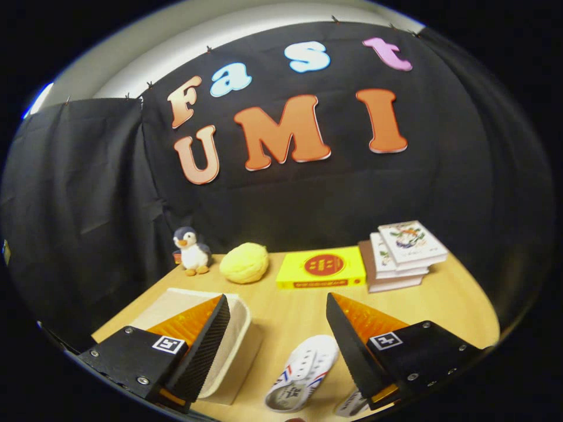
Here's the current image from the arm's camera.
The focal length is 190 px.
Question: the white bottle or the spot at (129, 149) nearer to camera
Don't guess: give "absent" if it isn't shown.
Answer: absent

Question: Which is closer to the camera if you compare the spot at (204, 145) and the toy penguin? Don't guess: give "absent" if it isn't shown.
Answer: toy penguin

Question: Can the camera see the flat yellow box right now? (Y/N)
Answer: Y

Question: Give a pixel on the yellow round plush, and its distance along the optical axis in centimeters. Don't guess: give "absent" if it isn't shown.
Answer: (244, 262), 55.5 cm

Question: Measure the straight-line distance from the spot at (307, 169) to the wooden table seen at (293, 310). (Unit: centimeters)
Don't guess: give "absent" if it isn't shown.
Answer: 59.0

